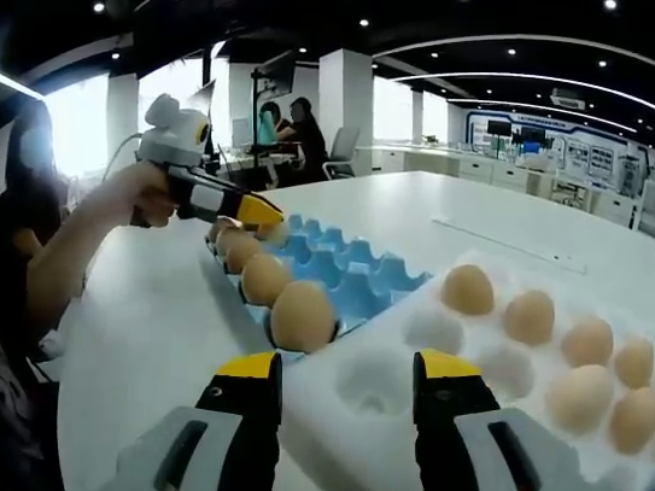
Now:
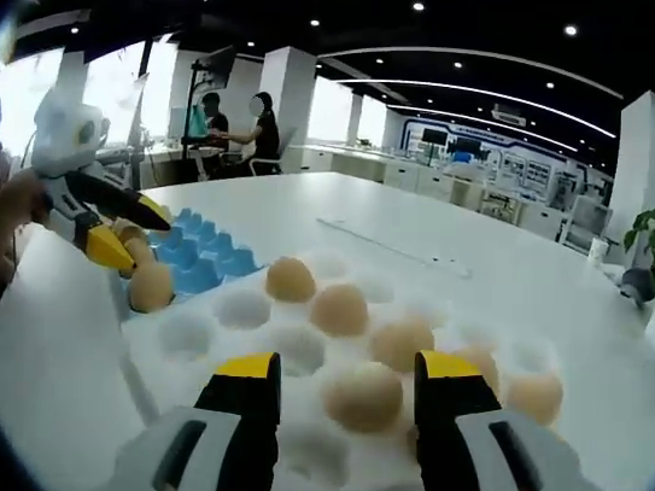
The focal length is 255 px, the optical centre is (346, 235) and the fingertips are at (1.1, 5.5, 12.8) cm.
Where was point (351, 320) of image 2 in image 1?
[546, 328]
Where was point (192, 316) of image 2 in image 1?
[379, 349]
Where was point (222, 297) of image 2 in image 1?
[405, 319]
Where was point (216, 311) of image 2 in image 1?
[405, 338]
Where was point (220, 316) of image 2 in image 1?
[410, 344]
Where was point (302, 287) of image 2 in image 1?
[486, 298]
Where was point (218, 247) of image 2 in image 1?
[359, 258]
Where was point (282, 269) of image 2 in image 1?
[464, 280]
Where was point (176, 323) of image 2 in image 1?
[360, 361]
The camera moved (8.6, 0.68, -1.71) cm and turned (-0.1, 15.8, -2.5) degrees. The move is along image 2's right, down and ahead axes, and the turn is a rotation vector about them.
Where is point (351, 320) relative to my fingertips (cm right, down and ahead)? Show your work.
In image 1: (546, 328)
Lens distortion: too large to triangulate
Depth by eye ≈ 16.7 cm
Right of the camera ≈ 0.3 cm
Down from the camera ≈ 5.8 cm
From the fingertips = (right, down, depth) − fingertips = (0.3, 5.8, 16.7) − (1.1, 5.5, 12.8) = (-0.8, 0.3, 3.9) cm
Is that point where the fingertips would close? no
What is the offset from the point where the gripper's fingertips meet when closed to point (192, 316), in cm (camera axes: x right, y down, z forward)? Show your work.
In image 1: (379, 349)
Lens distortion: too large to triangulate
Depth by eye ≈ 15.0 cm
Right of the camera ≈ -10.9 cm
Down from the camera ≈ 5.8 cm
From the fingertips = (right, down, depth) − fingertips = (-10.9, 5.8, 15.0) − (1.1, 5.5, 12.8) = (-12.0, 0.3, 2.2) cm
Is that point where the fingertips would close? no
